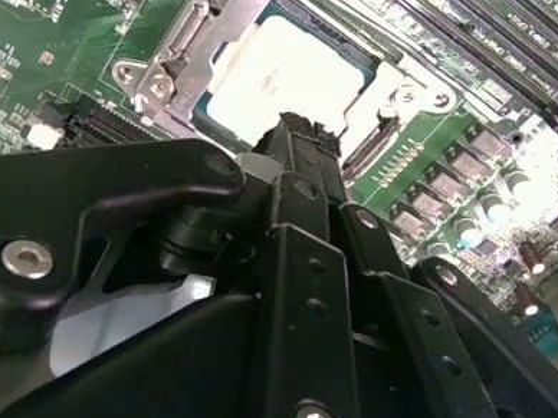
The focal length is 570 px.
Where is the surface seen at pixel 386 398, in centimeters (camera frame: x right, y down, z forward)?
(1.5, 2.7, 8.3)

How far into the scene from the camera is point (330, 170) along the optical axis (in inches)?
5.51

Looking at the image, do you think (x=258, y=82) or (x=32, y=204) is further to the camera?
(x=258, y=82)

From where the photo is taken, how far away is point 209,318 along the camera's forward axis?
0.081 metres

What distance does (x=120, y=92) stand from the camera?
19.8 cm

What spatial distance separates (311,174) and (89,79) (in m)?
0.104

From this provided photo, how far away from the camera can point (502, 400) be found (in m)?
0.101

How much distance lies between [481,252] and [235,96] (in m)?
0.118

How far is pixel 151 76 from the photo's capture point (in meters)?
0.189

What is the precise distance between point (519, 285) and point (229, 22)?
15.9 cm

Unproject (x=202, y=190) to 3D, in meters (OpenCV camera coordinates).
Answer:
(-0.014, -0.003, 0.102)

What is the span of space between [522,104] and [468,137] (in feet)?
0.068

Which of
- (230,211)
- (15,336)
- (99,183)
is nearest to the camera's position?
(15,336)

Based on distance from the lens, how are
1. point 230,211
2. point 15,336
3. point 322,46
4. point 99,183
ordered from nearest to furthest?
point 15,336 → point 99,183 → point 230,211 → point 322,46

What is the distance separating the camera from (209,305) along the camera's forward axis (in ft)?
0.275

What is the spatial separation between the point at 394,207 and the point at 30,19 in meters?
0.146

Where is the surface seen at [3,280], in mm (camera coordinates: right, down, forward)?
(-31, 8, 64)

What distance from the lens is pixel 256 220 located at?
0.374 feet

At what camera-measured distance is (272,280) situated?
0.086 m

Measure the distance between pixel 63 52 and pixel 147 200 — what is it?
122 mm

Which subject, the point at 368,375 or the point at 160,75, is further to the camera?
the point at 160,75

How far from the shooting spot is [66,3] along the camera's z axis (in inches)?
7.14
